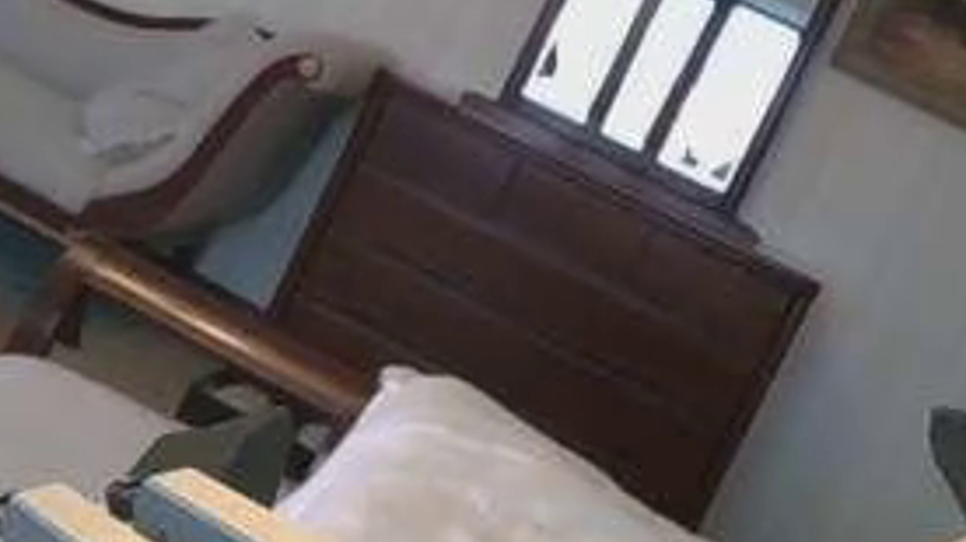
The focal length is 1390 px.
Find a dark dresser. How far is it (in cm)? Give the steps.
Position in the image: (477, 250)
Edge pixels: (330, 189), (760, 394)
Span in the image = sqrt((760 - 330)^2 + (394 - 189)^2) = 476 px
Physical span: about 112.7 cm
Depth = focal length * physical span / span in the image = 1390 * 112.7 / 476 = 329.1 cm
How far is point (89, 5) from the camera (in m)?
3.808
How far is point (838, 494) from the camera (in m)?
3.653
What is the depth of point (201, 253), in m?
3.803
